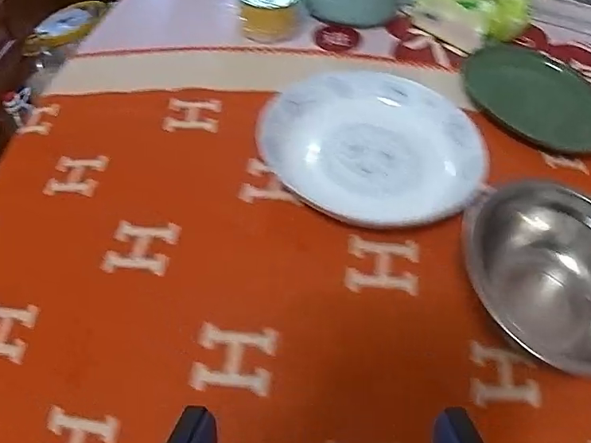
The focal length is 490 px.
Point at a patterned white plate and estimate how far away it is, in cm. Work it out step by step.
Position in the image: (373, 146)
Edge pixels: (258, 121), (486, 176)
Apparent size = √((486 - 258)² + (176 - 121)²) = 235 px
Physical size ≈ 18.2 cm
Depth = focal length × physical size / apparent size = 490 × 18.2 / 235 = 37.9 cm
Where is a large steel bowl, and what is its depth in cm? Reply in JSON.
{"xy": [561, 277], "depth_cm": 33.9}
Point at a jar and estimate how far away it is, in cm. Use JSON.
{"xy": [270, 10], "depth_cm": 44.7}
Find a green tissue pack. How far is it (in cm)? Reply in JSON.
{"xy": [470, 2], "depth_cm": 45.7}
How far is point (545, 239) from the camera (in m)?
0.340
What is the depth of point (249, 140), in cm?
39.7
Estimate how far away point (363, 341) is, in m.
0.309
